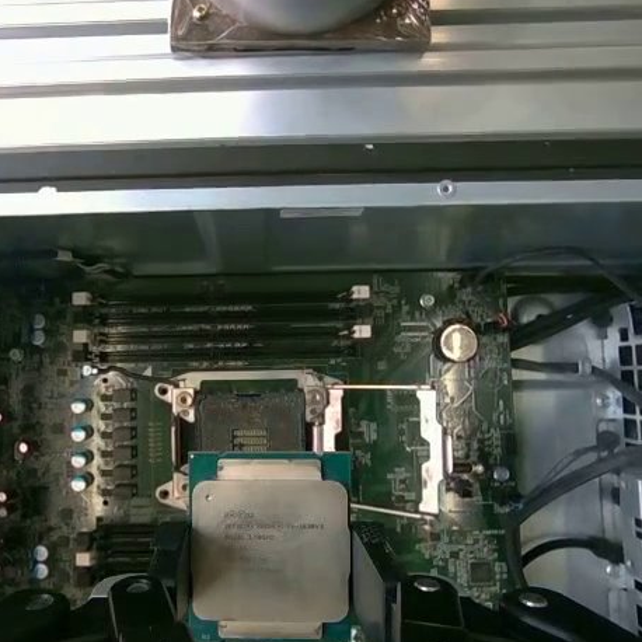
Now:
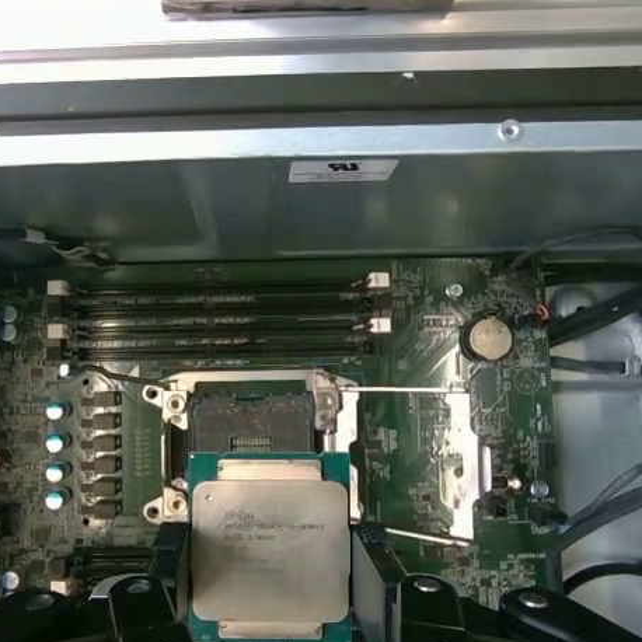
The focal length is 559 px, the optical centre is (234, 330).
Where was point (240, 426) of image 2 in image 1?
[240, 419]
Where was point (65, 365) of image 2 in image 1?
[87, 366]
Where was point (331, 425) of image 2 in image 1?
[319, 418]
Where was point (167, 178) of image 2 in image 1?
[181, 215]
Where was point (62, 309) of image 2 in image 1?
[84, 316]
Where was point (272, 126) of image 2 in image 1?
[265, 185]
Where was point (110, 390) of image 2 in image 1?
[126, 387]
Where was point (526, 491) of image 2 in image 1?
[489, 476]
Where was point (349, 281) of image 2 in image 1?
[335, 292]
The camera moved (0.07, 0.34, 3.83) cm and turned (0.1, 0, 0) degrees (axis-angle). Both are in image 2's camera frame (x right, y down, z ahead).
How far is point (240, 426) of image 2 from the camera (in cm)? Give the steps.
In image 1: (240, 419)
Lens distortion: small
With the camera's turn undone = (240, 419) rotated by (-0.1, 0, 0) degrees = (240, 420)
Disparity in y = 420 - 426 = -6 px, too small to triangulate
Depth by eye ≈ 26.1 cm
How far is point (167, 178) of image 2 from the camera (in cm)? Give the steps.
In image 1: (181, 215)
Lens distortion: small
With the camera's turn undone = (181, 215) rotated by (-0.1, 0, 0) degrees = (181, 216)
Disparity in y = 216 - 178 = 38 px
Pixels from centre = 216 - 330 = -114 px
Depth = (focal length · move down - pixels from centre · move ahead) / disparity = (559 · 0.34 - (-114) · 3.83) / 38 = (190.06 - (-436.62)) / 38 = 626.68 / 38 = 16.5 cm
